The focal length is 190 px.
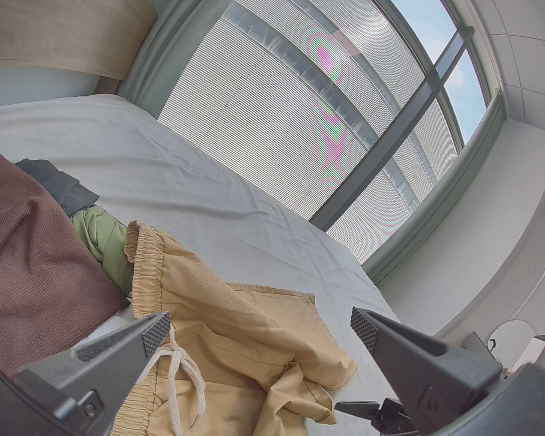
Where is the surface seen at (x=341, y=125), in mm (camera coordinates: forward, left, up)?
(1259, -494, 643)

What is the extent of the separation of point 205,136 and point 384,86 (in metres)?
1.334

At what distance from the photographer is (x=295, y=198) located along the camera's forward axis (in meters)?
1.462

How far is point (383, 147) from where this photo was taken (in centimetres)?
132.9

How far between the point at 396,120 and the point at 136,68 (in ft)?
5.821

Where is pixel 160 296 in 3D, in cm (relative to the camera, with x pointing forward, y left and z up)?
(16.6, 11.0, -7.9)

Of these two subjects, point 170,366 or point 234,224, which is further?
point 234,224

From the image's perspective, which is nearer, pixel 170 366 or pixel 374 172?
pixel 170 366

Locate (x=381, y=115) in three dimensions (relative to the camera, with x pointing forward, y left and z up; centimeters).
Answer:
(128.5, -85.2, 78.2)

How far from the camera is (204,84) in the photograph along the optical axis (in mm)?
927

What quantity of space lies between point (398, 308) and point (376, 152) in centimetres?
149.1

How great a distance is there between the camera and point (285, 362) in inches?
9.40

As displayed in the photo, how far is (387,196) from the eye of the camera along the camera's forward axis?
1.544 meters

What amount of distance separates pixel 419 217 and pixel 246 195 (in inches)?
65.34

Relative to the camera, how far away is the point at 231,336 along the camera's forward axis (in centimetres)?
20.1

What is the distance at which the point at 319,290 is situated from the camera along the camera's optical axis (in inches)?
23.62

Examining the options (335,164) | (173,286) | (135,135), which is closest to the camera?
(173,286)

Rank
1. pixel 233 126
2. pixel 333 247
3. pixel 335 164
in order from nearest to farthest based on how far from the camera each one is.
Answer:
pixel 233 126 < pixel 333 247 < pixel 335 164

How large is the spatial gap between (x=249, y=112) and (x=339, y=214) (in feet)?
3.174

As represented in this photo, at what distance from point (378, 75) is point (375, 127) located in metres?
0.388

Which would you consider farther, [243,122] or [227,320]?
[243,122]

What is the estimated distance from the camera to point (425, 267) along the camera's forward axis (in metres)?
1.651

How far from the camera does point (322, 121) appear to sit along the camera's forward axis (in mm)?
1213
